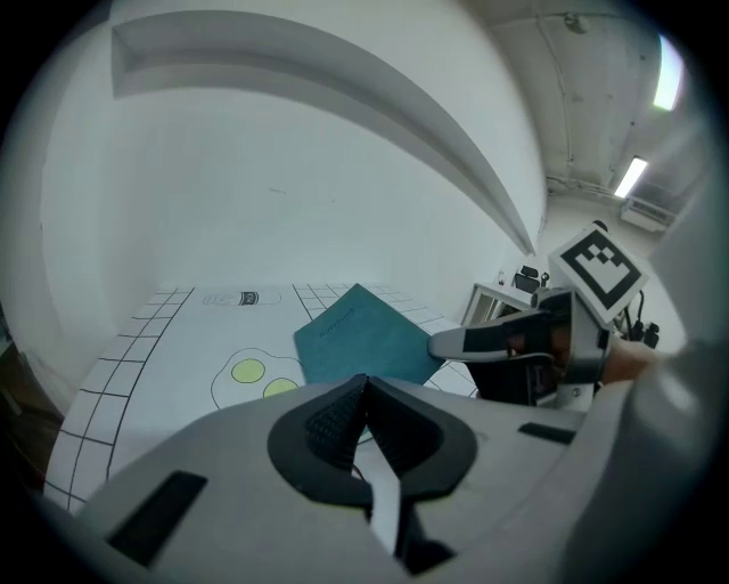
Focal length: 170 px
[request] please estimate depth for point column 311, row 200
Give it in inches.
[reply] Around 18.9 in
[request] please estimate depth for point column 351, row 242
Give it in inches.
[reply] Around 23.9 in
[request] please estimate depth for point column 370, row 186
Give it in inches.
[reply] Around 22.2 in
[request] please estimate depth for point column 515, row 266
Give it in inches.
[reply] Around 90.2 in
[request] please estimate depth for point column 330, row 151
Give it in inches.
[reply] Around 17.5 in
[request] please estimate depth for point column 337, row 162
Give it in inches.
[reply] Around 18.6 in
